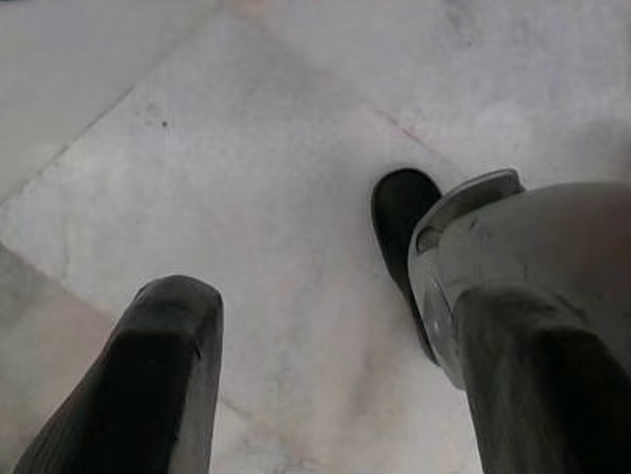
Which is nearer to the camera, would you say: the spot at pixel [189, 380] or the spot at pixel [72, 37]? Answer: spot at pixel [189, 380]
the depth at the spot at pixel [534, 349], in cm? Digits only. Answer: 7.6
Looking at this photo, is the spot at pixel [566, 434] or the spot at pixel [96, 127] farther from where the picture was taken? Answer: spot at pixel [96, 127]
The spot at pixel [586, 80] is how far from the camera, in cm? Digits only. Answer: 61.0
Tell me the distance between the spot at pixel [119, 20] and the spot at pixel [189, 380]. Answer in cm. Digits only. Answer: 61.4
